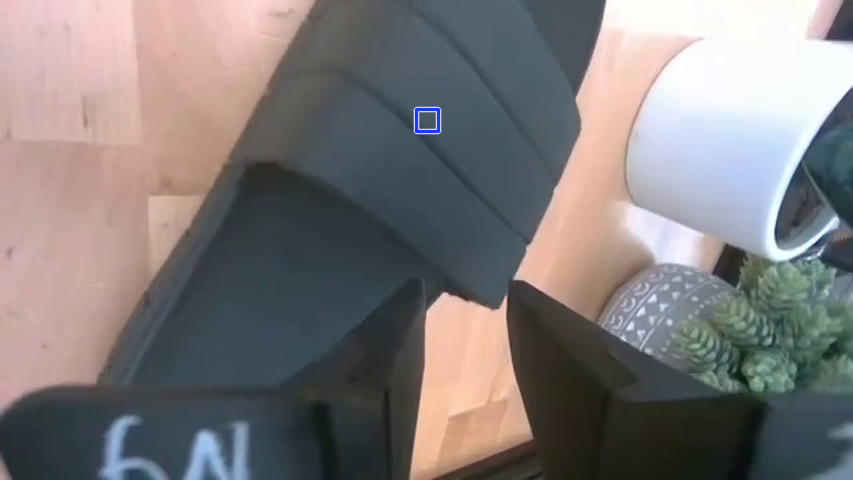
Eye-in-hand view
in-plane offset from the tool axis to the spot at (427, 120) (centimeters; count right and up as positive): (-1.1, 4.4)
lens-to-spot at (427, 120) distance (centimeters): 10.8
